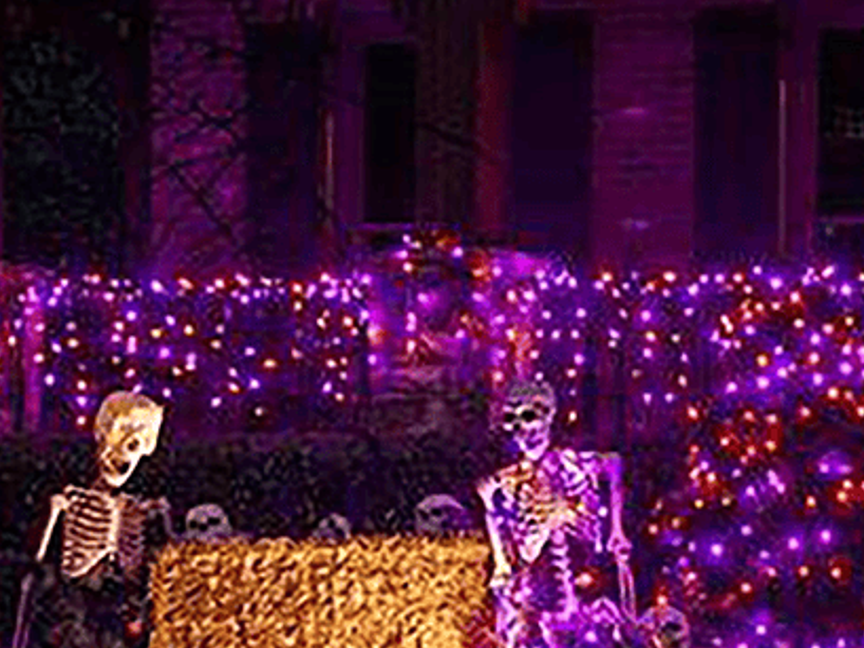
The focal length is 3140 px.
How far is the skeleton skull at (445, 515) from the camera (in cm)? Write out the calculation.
Edges: (413, 517), (471, 517)
Real size: about 21.8 cm
Size in the image = 471 - 413 = 58 px
Distance = focal length * real size / size in the image = 3140 * 21.8 / 58 = 1180.2 cm
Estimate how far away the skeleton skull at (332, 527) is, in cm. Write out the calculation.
Edges: (311, 532), (352, 532)
Real size: about 15.2 cm
Size in the image = 352 - 311 = 41 px
Distance = focal length * real size / size in the image = 3140 * 15.2 / 41 = 1164.1 cm
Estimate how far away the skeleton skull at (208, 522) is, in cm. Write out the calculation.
Edges: (183, 532), (234, 532)
Real size: about 19.0 cm
Size in the image = 234 - 183 = 51 px
Distance = focal length * real size / size in the image = 3140 * 19.0 / 51 = 1169.8 cm
